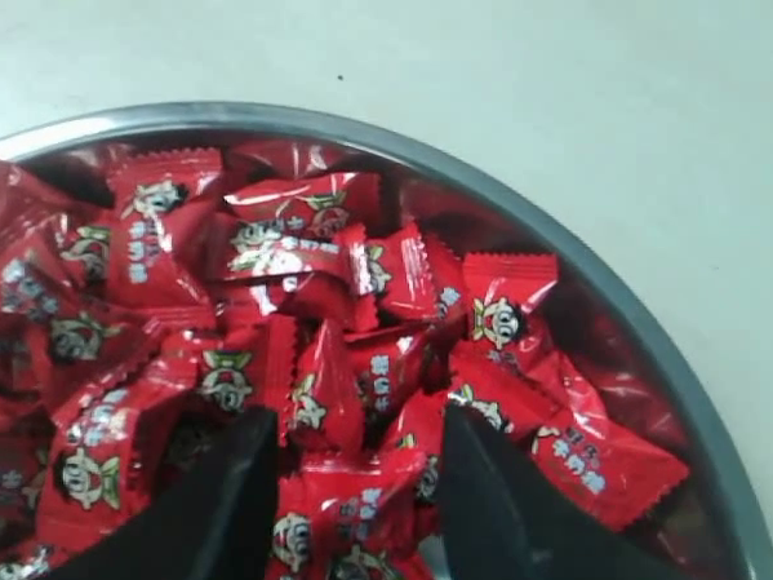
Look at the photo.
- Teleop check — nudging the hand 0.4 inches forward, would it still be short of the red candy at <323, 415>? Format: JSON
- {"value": true}
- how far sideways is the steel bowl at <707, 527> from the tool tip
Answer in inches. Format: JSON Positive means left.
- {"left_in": -3.0}
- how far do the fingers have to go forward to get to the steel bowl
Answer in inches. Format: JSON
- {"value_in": 0.4}
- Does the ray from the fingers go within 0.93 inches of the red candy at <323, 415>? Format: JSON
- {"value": true}
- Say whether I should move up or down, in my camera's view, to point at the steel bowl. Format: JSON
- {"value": "down"}
